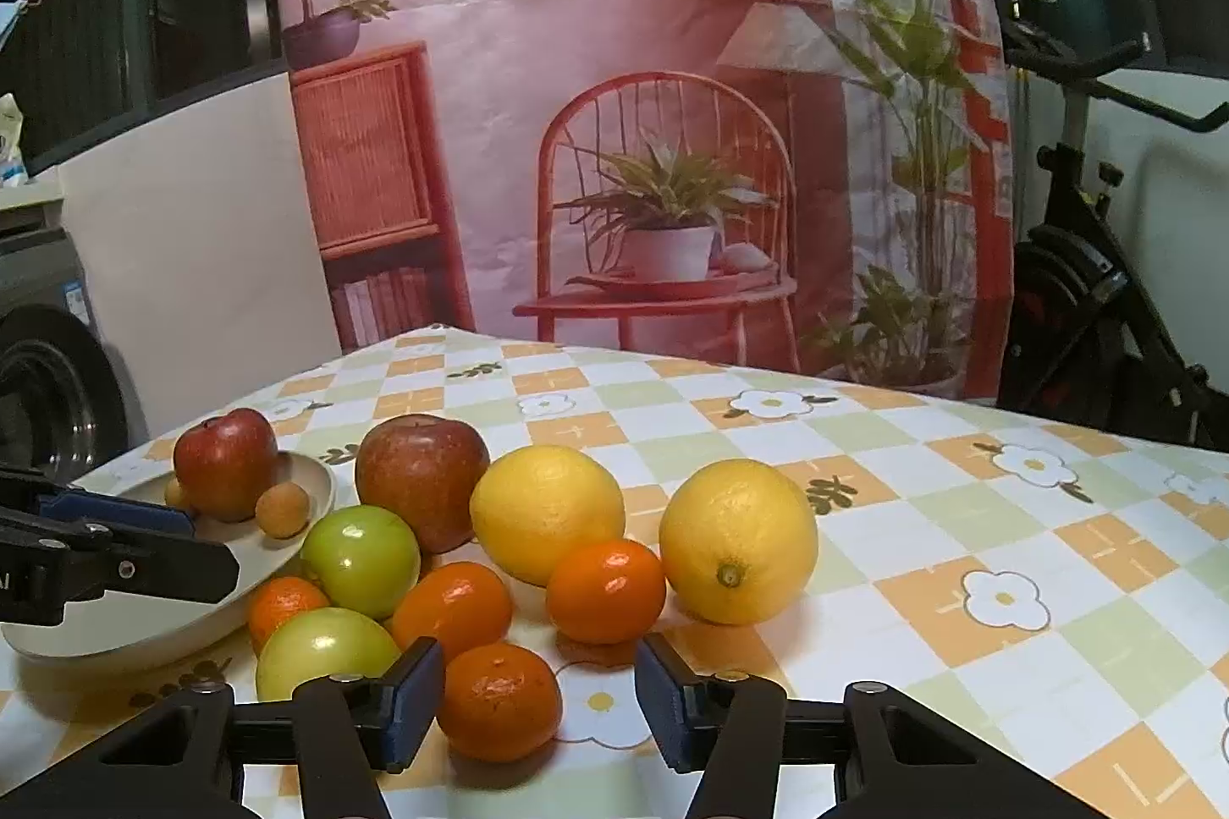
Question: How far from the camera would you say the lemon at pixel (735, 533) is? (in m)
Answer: ~0.189 m

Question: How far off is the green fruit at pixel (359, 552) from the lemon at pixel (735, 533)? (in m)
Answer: ~0.135 m

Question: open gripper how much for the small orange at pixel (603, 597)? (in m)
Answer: ~0.041 m

